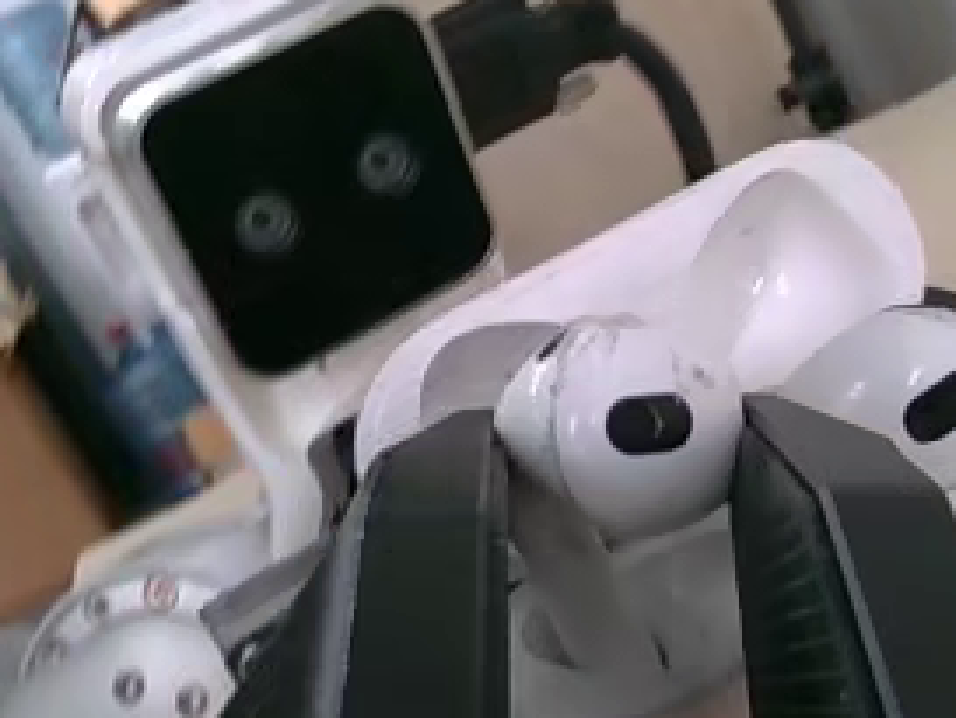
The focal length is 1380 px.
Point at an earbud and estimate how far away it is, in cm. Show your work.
Position in the image: (618, 422)
Opposite edges: (538, 350), (724, 499)
Span in the image = √((724 - 538)² + (499 - 350)²) = 238 px
Real span ≈ 1.7 cm
Distance from the camera = focal length × real span / span in the image = 1380 × 1.7 / 238 = 9.9 cm
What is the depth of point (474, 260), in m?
0.195
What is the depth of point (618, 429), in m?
0.094
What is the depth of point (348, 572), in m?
0.074
